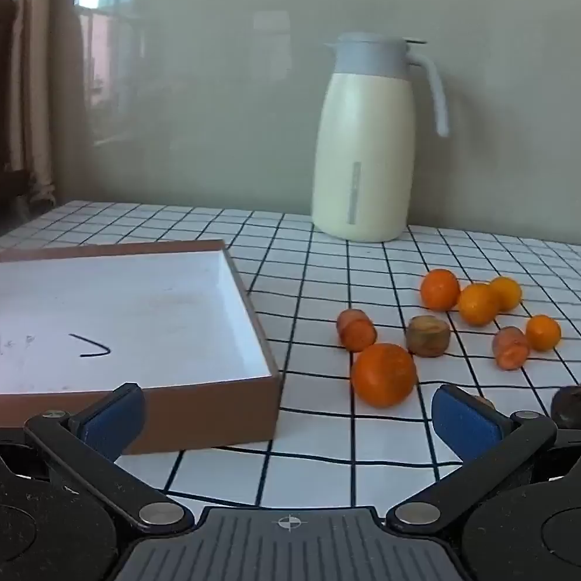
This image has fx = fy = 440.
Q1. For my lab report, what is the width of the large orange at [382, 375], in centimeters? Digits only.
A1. 4.2

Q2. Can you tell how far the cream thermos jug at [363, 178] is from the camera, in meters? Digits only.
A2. 0.528

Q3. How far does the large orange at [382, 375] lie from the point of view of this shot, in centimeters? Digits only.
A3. 26.1

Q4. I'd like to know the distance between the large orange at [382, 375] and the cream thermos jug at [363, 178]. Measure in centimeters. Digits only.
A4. 32.8

